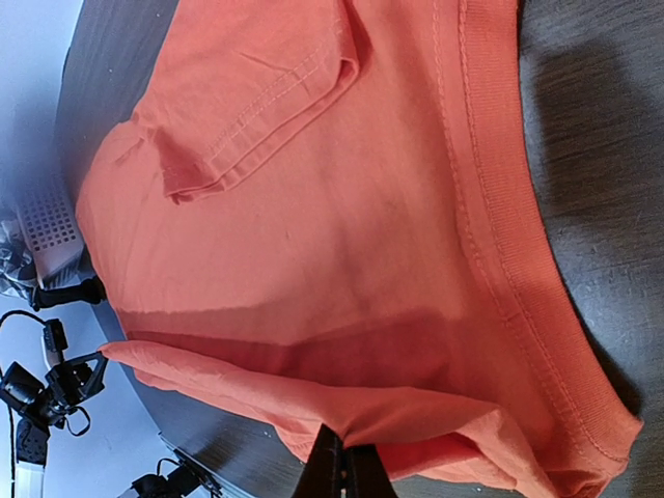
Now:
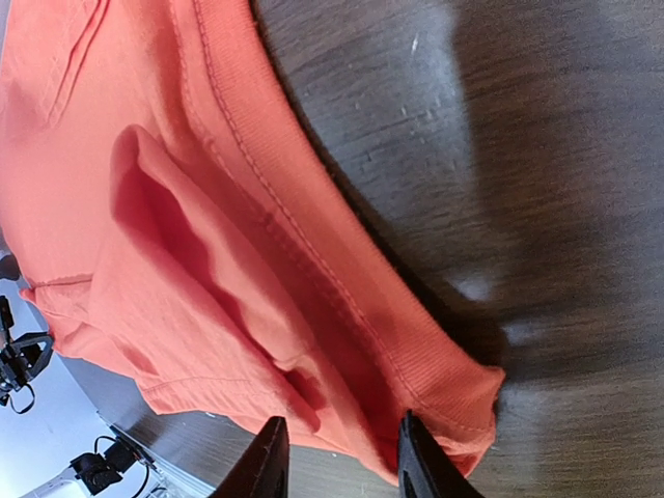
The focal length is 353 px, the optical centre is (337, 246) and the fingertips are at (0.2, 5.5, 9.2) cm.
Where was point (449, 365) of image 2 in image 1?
[617, 419]
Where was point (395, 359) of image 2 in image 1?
[582, 416]
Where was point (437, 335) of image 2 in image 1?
[614, 401]
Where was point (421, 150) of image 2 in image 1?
[627, 283]
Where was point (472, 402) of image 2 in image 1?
[622, 439]
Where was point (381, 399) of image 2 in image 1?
[556, 443]
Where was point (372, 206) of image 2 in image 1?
[584, 314]
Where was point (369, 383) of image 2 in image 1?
[549, 432]
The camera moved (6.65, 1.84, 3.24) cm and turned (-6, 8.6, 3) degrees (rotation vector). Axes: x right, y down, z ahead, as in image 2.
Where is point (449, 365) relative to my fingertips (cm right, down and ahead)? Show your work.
Match in image 1: (617, 419)
Lens distortion: too large to triangulate
Estimated depth ≈ 8.6 cm
Right of the camera ≈ 3.0 cm
Down from the camera ≈ 3.1 cm
Offset = (right, down, depth) - fingertips = (3.0, 3.1, 8.6) - (0.2, 5.5, 9.2) = (2.8, -2.4, -0.6) cm
Between the fingers? no
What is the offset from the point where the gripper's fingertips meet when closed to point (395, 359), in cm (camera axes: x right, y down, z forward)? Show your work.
Match in image 1: (582, 416)
Lens distortion: too large to triangulate
Estimated depth ≈ 9.0 cm
Right of the camera ≈ 1.6 cm
Down from the camera ≈ 3.0 cm
Offset = (right, down, depth) - fingertips = (1.6, 3.0, 9.0) - (0.2, 5.5, 9.2) = (1.4, -2.5, -0.2) cm
Between the fingers? no
